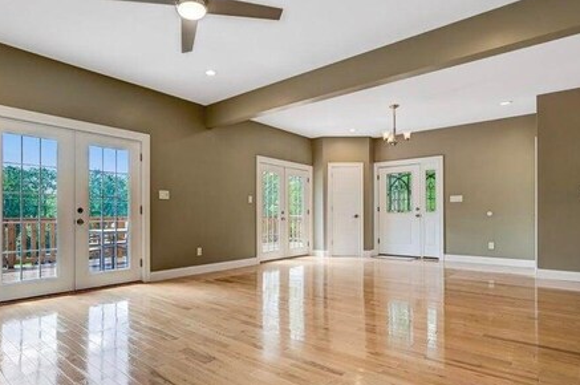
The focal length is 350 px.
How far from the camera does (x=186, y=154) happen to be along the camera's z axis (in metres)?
5.63

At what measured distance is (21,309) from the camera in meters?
3.30

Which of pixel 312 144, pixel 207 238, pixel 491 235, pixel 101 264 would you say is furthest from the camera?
pixel 312 144

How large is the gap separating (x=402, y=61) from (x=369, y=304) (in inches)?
105

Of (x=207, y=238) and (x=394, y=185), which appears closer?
(x=207, y=238)

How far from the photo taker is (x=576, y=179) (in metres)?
5.61

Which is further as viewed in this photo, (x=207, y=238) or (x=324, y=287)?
(x=207, y=238)

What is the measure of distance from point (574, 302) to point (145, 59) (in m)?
5.72

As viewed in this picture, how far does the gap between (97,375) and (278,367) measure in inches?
46.4

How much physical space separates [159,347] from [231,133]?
4.63 m

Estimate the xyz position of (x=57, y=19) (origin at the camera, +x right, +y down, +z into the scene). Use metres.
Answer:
(-2.25, -1.67, 3.15)

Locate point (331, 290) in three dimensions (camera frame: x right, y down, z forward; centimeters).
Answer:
(52, 132, 471)

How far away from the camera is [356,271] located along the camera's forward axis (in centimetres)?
630

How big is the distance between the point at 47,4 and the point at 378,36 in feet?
10.5

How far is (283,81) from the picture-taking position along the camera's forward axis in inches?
194

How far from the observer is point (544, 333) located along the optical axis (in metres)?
3.18

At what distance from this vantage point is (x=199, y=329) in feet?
9.70

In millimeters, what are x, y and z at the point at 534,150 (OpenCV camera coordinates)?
(4437, -749, 7060)

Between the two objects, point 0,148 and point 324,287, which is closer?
point 0,148

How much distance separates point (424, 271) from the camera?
6391 mm

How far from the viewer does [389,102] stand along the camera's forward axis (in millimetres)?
6048

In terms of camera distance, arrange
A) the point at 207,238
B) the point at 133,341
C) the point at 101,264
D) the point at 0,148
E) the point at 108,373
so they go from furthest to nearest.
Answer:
the point at 207,238 > the point at 101,264 > the point at 0,148 > the point at 133,341 > the point at 108,373

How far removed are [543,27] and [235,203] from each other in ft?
15.9
